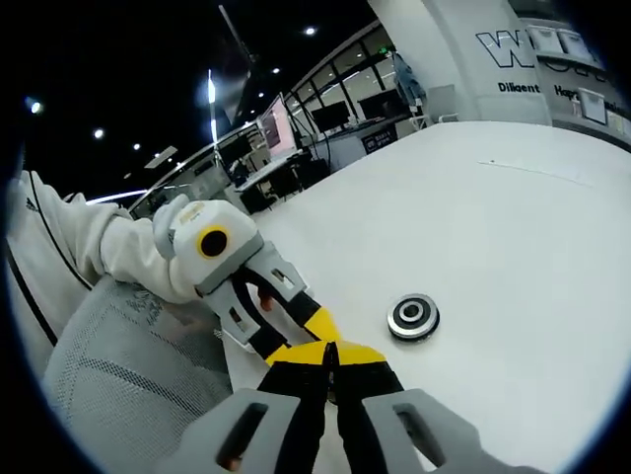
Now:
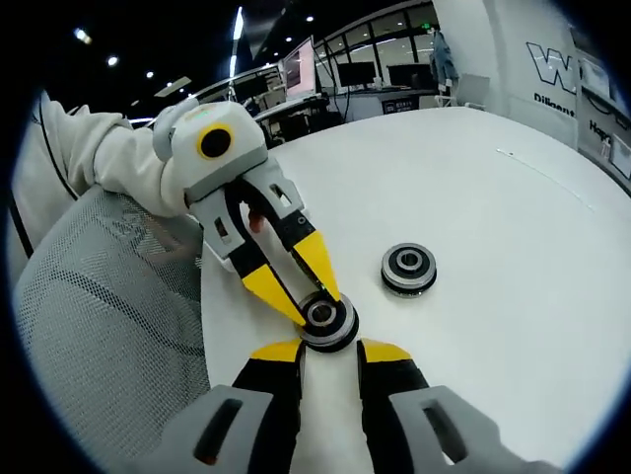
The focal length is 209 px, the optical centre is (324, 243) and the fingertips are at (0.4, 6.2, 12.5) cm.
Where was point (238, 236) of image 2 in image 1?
[252, 322]
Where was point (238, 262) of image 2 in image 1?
[258, 346]
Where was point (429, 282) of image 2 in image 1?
[433, 326]
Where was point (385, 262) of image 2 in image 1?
[389, 317]
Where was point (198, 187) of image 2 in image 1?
[207, 282]
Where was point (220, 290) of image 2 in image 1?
[246, 365]
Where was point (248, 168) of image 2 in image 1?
[248, 256]
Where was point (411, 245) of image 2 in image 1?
[411, 296]
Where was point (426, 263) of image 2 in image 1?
[427, 310]
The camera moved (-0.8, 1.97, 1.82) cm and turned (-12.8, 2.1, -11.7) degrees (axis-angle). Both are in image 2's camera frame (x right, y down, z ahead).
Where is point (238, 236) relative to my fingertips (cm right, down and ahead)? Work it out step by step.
Same point in image 1: (252, 322)
Lens distortion: too large to triangulate
Depth by eye ≈ 13.9 cm
Right of the camera ≈ -6.1 cm
Down from the camera ≈ -0.5 cm
From the fingertips = (right, down, depth) − fingertips = (-6.1, -0.5, 13.9) − (0.4, 6.2, 12.5) = (-6.5, -6.7, 1.4) cm
Between the fingers? no
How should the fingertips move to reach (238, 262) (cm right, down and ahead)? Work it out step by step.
Same point in image 1: (258, 346)
Lens distortion: too large to triangulate
Depth by eye ≈ 13.1 cm
Right of the camera ≈ -5.8 cm
Down from the camera ≈ 1.3 cm
From the fingertips = (right, down, depth) − fingertips = (-5.8, 1.3, 13.1) − (0.4, 6.2, 12.5) = (-6.2, -4.9, 0.6) cm
Between the fingers? no
